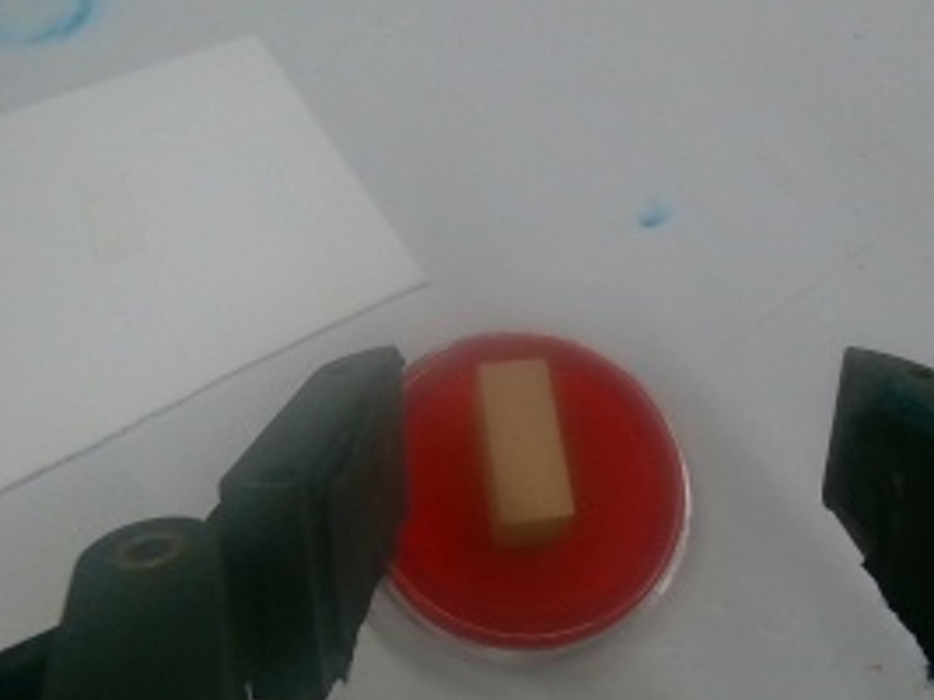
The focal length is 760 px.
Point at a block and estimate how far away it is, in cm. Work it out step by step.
Location: (522, 449)
Edge pixels: (485, 456), (564, 444)
Size in the image = √((564 - 485)² + (456 - 444)²) = 80 px
Actual size ≈ 1.7 cm
Depth = focal length · actual size / size in the image = 760 · 1.7 / 80 = 16.1 cm
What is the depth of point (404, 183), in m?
0.22
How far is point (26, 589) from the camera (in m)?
0.16
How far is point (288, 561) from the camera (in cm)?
7.0
